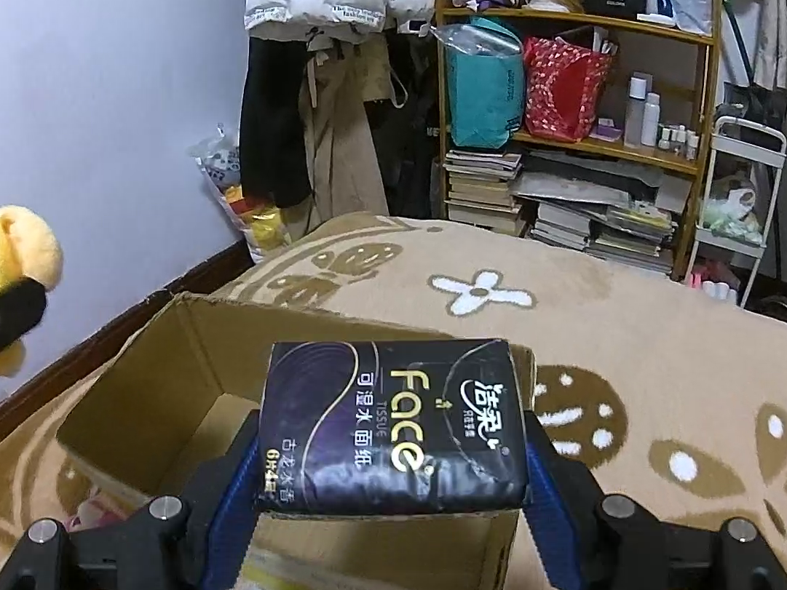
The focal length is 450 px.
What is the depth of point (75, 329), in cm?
98.6
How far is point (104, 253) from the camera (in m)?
1.012
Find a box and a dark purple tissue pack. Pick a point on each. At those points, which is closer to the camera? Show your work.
Box: at (169, 406), depth ≈ 29.6 cm
Dark purple tissue pack: at (367, 429), depth ≈ 9.6 cm
Compare the depths: 9.6 < 29.6
Closer: dark purple tissue pack
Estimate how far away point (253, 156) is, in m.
1.075
